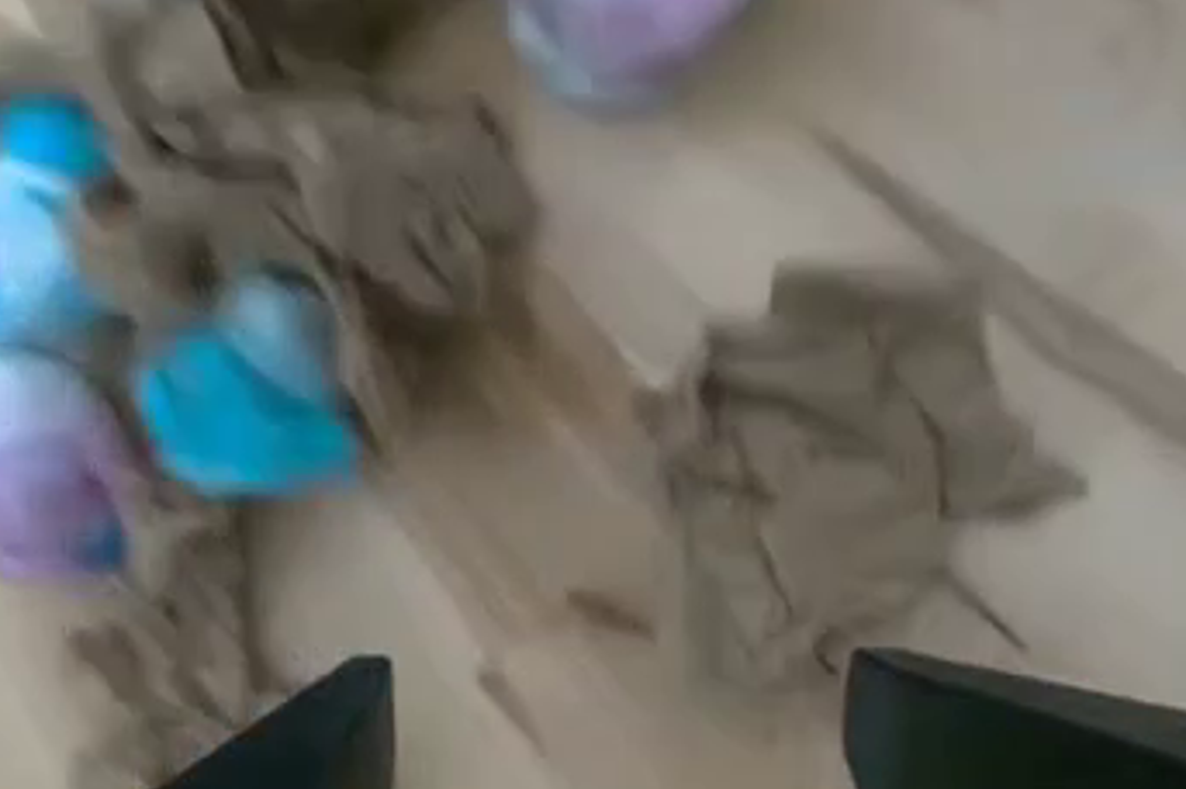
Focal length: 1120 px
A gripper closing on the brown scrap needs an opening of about 5.8 cm.
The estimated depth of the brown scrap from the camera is 18.1 cm.
